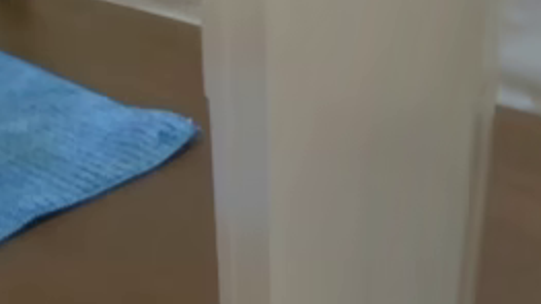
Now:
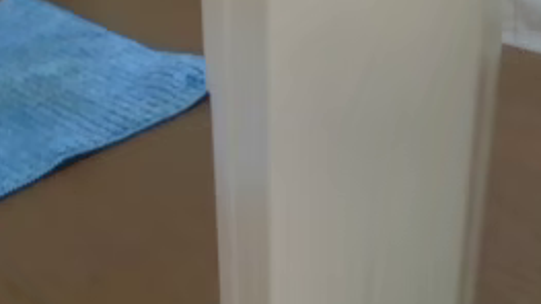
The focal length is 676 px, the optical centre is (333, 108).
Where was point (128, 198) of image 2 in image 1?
[99, 256]
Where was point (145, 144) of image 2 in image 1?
[116, 202]
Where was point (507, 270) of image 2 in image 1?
out of view
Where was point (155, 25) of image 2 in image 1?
[126, 81]
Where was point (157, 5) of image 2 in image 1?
[129, 61]
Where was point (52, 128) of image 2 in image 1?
[21, 186]
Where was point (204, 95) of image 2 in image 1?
[176, 151]
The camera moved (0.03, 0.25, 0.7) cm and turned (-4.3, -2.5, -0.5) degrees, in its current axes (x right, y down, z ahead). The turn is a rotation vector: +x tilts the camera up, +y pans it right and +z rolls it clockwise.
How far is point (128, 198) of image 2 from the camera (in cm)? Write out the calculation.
Match in image 1: (99, 256)
Lens distortion: small
With the camera's turn undone = (99, 256) rotated by (4.3, 2.5, 0.5) degrees = (133, 200)
Shift in x = 133 - 128 = 5 px, too small to triangulate
Depth ≈ 36.6 cm
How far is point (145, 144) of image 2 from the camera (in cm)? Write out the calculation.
Match in image 1: (116, 202)
Lens distortion: small
With the camera's turn undone = (116, 202) rotated by (4.3, 2.5, 0.5) degrees = (149, 148)
Shift in x = 149 - 145 = 4 px, too small to triangulate
Depth ≈ 41.2 cm
